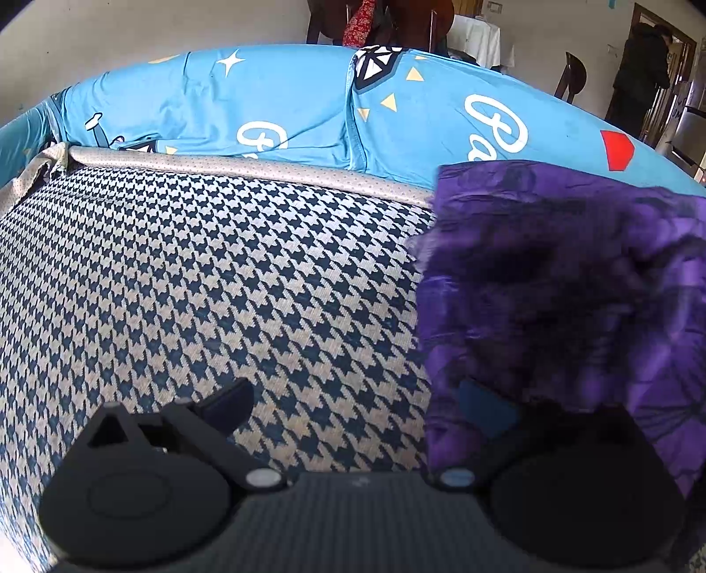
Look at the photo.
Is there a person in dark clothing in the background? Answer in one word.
Yes
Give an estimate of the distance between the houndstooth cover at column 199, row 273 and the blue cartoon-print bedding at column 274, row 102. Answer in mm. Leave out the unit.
247
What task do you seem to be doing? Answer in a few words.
Handling a purple fabric item
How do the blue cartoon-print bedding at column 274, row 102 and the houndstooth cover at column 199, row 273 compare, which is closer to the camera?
houndstooth cover
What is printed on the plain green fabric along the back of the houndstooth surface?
The fabric along the back is blue rather than plain green, and it has white, yellow and red printed shapes.
